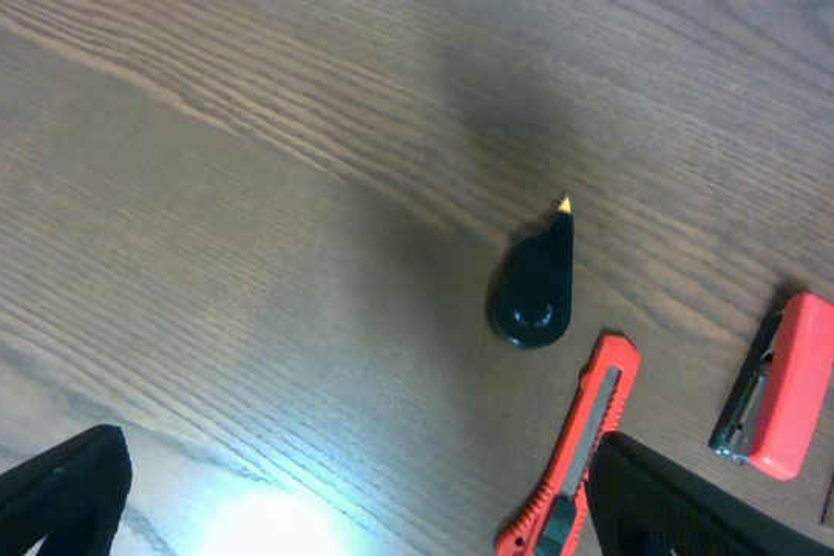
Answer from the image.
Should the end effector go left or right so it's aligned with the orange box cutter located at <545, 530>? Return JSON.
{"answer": "right"}

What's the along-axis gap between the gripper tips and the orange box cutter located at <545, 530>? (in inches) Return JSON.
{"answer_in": 4.4}

